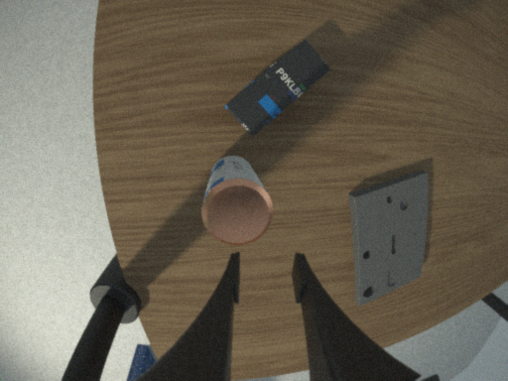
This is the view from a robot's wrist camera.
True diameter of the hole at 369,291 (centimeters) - 2.5 centimeters
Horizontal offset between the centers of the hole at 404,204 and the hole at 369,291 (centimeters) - 16.3 centimeters
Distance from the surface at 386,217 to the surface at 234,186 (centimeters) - 26.9 centimeters
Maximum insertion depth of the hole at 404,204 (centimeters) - 0.6 centimeters
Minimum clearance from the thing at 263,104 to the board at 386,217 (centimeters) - 15.3 centimeters
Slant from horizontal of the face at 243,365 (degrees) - 0 deg
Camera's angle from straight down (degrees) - 17 deg
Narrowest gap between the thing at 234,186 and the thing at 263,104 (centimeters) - 3.0 centimeters
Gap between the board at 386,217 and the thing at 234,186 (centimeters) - 13.8 centimeters
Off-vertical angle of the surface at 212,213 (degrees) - 89 deg
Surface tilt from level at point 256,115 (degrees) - 0 deg
